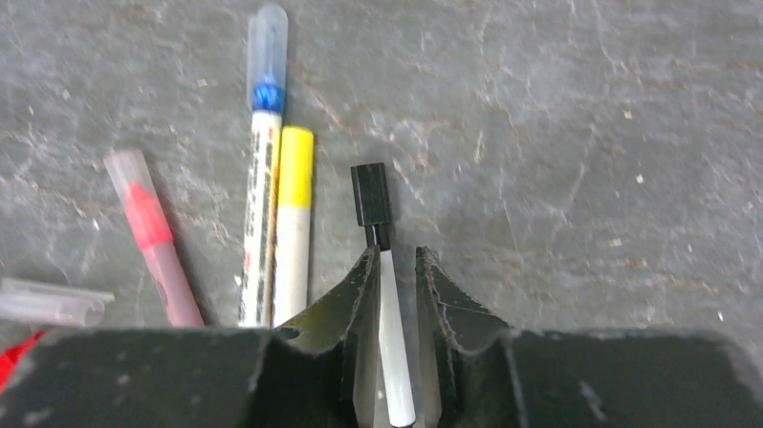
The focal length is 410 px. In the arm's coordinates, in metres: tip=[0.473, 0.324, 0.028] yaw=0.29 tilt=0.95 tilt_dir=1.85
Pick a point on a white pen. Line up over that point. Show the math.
White pen: at (370, 187)
Going straight down, the gripper lands at: (398, 253)
Gap right in the picture ≈ -0.010 m
Gap up in the picture ≈ 0.025 m
Picture right, in the arm's axes = (cos(yaw), sin(yaw)) = (cos(0.29), sin(0.29)) = (0.958, 0.286)
Picture up, in the arm's axes = (-sin(yaw), cos(yaw)) = (-0.286, 0.958)
Move = gap right * picture right + gap up * picture up = -0.010 * (0.958, 0.286) + 0.025 * (-0.286, 0.958) = (-0.017, 0.021) m
Goal = tip + move = (0.473, 0.324) + (-0.017, 0.021) = (0.456, 0.345) m
Length of the move = sqrt((-0.017)^2 + 0.021^2) = 0.027 m
Lined up before moving (within 0.02 m)? 0.027 >= 0.02, so no
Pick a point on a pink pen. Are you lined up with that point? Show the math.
Pink pen: at (125, 163)
Going straight down, the gripper lands at: (398, 253)
Gap right in the picture ≈ -0.107 m
Gap up in the picture ≈ 0.034 m
Picture right, in the arm's axes = (cos(yaw), sin(yaw)) = (cos(0.29), sin(0.29)) = (0.958, 0.286)
Picture up, in the arm's axes = (-sin(yaw), cos(yaw)) = (-0.286, 0.958)
Move = gap right * picture right + gap up * picture up = -0.107 * (0.958, 0.286) + 0.034 * (-0.286, 0.958) = (-0.112, 0.002) m
Goal = tip + move = (0.473, 0.324) + (-0.112, 0.002) = (0.361, 0.326) m
Length of the move = sqrt((-0.112)^2 + 0.002^2) = 0.112 m
Lined up (within 0.02 m)? 0.112 >= 0.02, so no
